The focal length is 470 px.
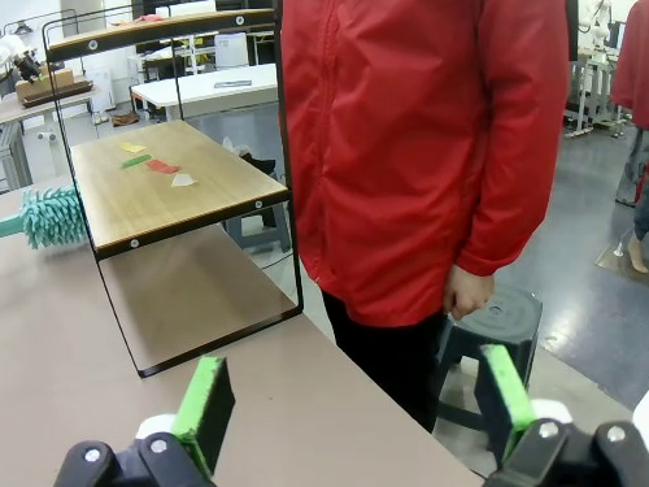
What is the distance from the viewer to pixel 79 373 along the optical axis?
0.473m

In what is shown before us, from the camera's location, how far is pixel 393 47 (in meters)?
0.457

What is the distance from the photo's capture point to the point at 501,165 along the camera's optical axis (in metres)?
0.469

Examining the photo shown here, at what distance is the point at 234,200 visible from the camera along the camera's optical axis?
0.468 meters

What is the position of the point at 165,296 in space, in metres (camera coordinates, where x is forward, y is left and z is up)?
(0.602, 0.213, -0.072)

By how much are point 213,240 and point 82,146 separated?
275 millimetres

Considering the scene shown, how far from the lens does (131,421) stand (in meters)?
0.416

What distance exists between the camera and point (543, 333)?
67.65 inches

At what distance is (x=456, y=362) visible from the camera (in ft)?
4.320

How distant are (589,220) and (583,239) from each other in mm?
282

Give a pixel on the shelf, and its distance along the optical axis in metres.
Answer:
(218, 199), 0.469 metres

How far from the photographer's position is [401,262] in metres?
0.564

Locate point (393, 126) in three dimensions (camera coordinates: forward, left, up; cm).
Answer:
(48.5, -7.4, 12.5)

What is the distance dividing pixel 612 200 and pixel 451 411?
2281 millimetres

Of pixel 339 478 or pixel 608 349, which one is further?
pixel 608 349

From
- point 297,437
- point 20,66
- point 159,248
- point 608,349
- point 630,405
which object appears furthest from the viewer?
point 20,66

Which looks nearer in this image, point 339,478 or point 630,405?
point 339,478

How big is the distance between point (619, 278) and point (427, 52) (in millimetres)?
2076
